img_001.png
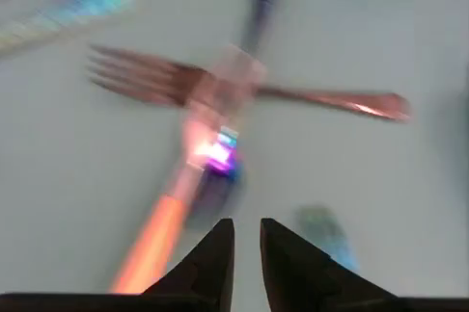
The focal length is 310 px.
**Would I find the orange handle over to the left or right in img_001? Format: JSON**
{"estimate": "left"}

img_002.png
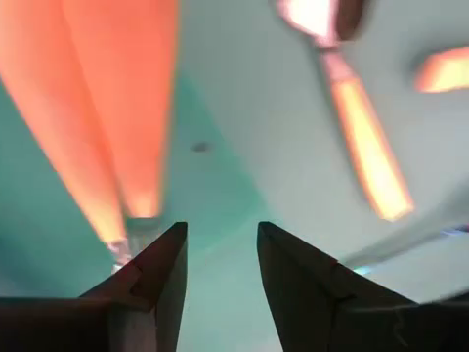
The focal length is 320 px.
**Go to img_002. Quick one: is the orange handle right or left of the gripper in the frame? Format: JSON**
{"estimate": "right"}

